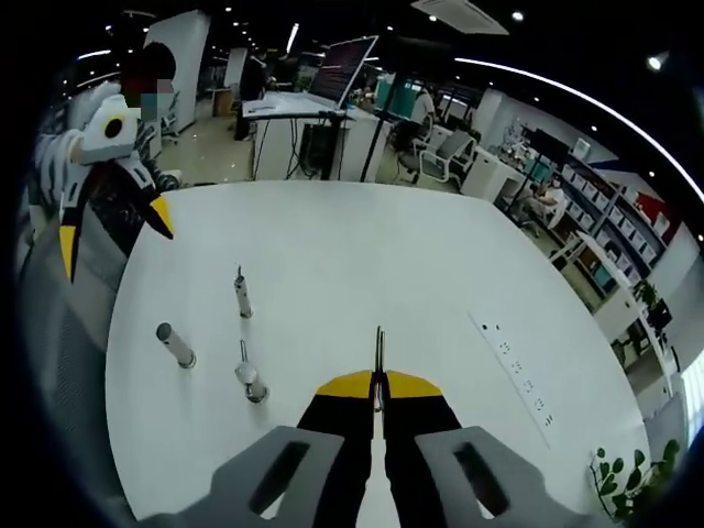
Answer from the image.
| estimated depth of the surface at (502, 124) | 13.5 feet |
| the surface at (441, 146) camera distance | 7.6 feet |
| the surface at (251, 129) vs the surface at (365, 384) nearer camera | the surface at (365, 384) |
